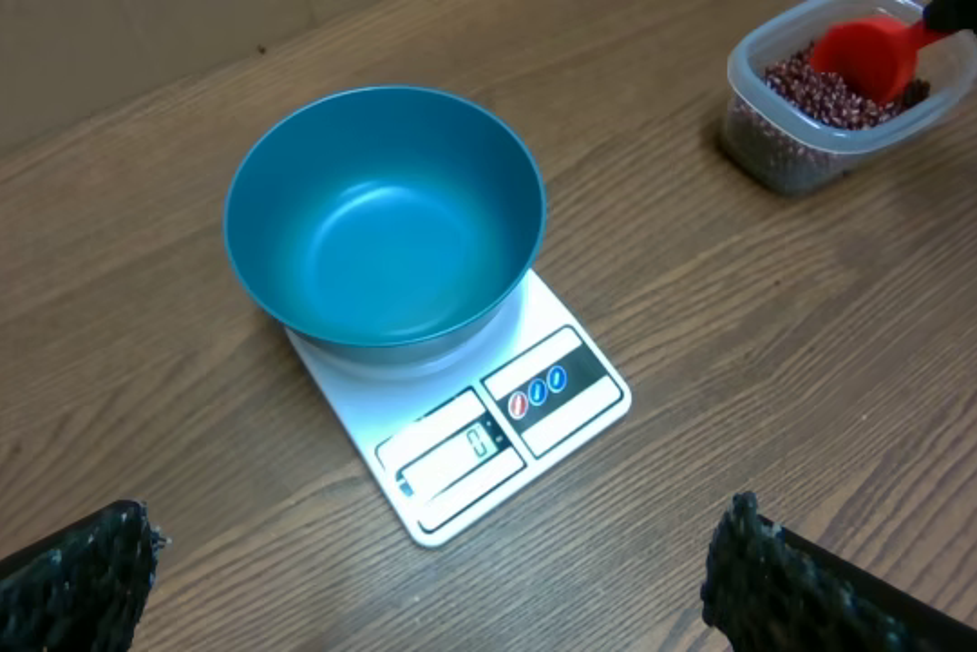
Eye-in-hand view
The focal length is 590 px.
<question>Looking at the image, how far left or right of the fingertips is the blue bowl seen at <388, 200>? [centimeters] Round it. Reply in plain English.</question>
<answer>The lateral shift required before the jaws line up with the blue bowl seen at <388, 200> is 3 cm left.</answer>
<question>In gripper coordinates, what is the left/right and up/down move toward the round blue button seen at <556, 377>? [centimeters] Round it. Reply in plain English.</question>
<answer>In the gripper's frame, pointing the fingers straight at the round blue button seen at <556, 377> calls for a shift of 7 cm right and 11 cm down.</answer>
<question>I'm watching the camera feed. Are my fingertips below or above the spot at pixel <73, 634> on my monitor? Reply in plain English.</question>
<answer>The fingertips appear above the spot at pixel <73, 634> in the image.</answer>
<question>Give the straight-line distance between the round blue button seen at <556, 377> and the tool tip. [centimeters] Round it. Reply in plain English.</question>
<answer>The straight-line distance between the gripper tips and the round blue button seen at <556, 377> is 26 cm.</answer>
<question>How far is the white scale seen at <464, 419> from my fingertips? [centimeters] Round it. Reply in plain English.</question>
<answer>The distance from the fingertips to the white scale seen at <464, 419> is 24 cm.</answer>
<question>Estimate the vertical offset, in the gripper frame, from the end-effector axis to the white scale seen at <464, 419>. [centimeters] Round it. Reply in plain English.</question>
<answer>The gripper's vertical error to the white scale seen at <464, 419>, expressed in its own frame, is 12 cm down.</answer>
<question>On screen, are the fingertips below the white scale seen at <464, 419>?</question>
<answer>Yes.</answer>
